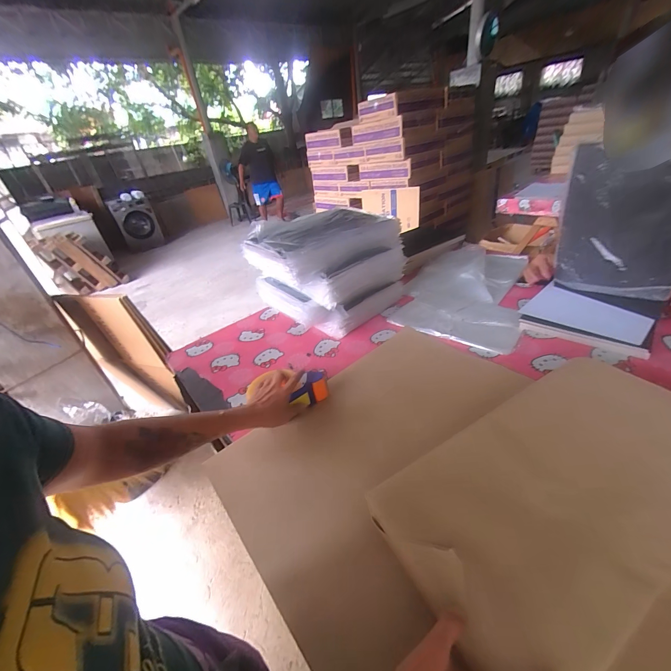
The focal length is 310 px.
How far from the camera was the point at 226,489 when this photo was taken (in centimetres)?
57.4

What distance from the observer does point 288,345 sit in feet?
3.061

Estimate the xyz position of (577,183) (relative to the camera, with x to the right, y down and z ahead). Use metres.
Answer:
(0.609, -0.383, 0.781)

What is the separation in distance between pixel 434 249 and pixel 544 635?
1223mm

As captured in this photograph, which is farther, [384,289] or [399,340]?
[384,289]

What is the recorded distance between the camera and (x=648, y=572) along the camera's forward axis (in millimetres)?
334

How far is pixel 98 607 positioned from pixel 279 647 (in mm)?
1203

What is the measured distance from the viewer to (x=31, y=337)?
131.2 centimetres

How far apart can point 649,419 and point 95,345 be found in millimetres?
2200

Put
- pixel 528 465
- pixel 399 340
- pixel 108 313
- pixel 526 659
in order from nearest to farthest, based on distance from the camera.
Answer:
pixel 526 659
pixel 528 465
pixel 399 340
pixel 108 313

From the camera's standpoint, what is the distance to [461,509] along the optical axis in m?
0.417

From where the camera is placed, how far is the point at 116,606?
8.42 inches

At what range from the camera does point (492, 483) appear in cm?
43.6

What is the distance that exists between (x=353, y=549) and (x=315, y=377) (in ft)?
1.083

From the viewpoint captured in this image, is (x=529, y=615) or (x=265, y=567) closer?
(x=529, y=615)

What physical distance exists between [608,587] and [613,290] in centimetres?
75.9

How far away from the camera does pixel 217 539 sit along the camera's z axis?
1380mm

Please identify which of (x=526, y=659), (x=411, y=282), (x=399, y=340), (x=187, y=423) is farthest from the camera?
(x=411, y=282)

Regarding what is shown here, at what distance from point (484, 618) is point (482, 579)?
0.115ft

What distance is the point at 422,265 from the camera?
1277mm

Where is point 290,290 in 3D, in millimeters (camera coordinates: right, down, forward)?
(-138, -138, 960)

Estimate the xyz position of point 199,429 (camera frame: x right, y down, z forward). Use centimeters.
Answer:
(-21.6, 14.9, 49.4)

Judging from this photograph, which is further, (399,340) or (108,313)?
(108,313)
